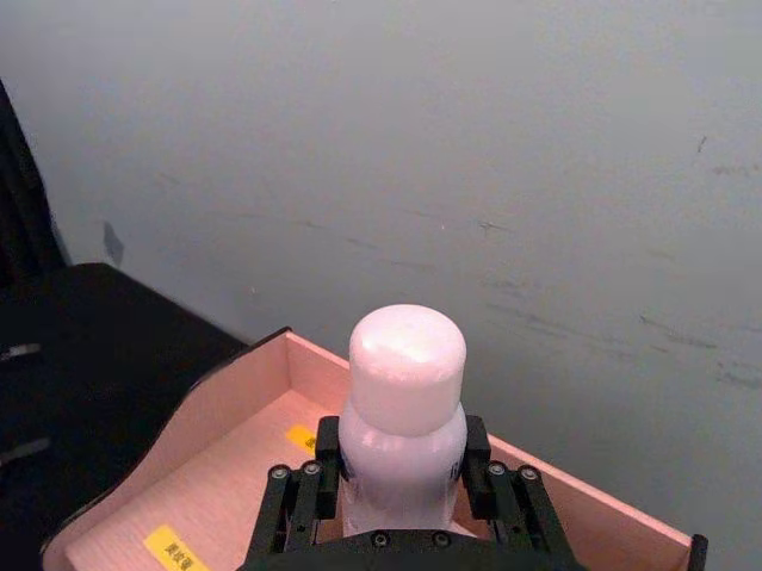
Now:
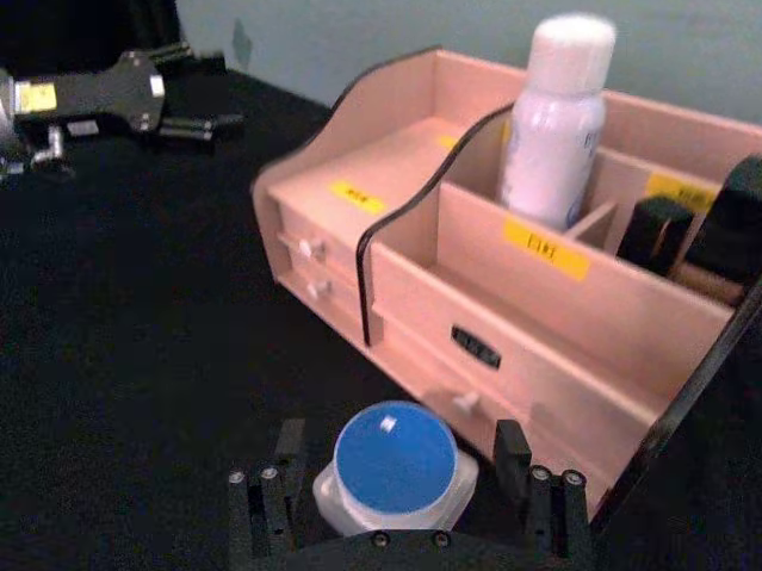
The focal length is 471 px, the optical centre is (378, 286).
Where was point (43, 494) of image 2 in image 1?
out of view
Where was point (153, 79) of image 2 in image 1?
out of view
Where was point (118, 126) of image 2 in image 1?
out of view
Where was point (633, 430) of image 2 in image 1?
out of view
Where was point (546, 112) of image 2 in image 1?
hidden
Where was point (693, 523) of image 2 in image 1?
out of view
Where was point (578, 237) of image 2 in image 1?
out of view
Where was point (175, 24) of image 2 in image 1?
[46, 214]
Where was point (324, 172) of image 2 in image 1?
[148, 506]
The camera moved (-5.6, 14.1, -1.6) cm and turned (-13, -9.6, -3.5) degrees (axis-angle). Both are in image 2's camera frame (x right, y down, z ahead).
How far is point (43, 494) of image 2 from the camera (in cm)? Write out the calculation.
Same point in image 1: out of view, so can't triangulate
Estimated depth ≈ 25.7 cm
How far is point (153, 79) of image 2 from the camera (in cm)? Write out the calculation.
Same point in image 1: out of view, so can't triangulate
Estimated depth ≈ 34.8 cm
